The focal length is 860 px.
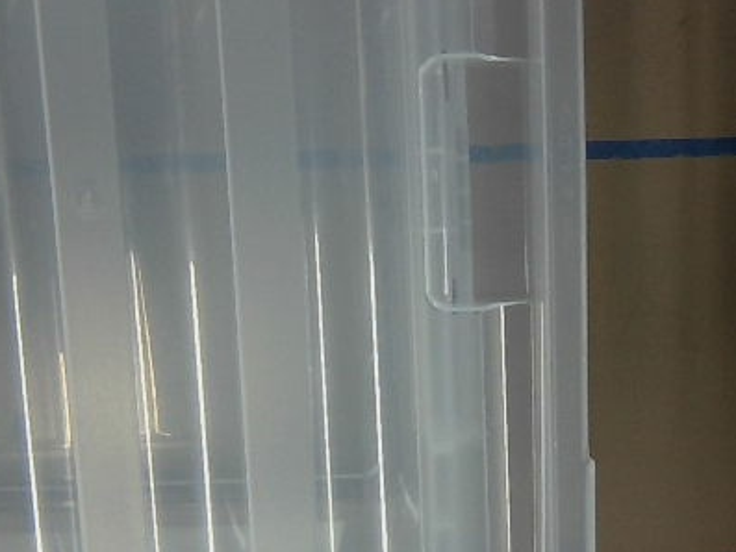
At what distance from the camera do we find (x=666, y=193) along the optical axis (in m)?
0.46

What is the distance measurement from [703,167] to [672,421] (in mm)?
143

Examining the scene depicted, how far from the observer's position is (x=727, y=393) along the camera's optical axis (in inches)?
18.46

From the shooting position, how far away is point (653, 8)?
456 mm

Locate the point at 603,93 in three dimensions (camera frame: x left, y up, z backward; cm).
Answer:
(-12.7, 9.9, -46.2)

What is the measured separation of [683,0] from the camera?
45.4 cm

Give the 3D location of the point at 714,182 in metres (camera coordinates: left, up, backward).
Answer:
(-0.190, 0.052, -0.460)

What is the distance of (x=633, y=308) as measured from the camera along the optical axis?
0.47 metres

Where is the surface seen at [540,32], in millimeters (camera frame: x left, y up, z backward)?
(-59, 83, -293)

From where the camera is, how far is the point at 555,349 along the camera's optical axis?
308mm

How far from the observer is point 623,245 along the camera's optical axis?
468mm

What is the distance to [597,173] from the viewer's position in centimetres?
46.6

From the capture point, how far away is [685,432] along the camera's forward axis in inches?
18.61
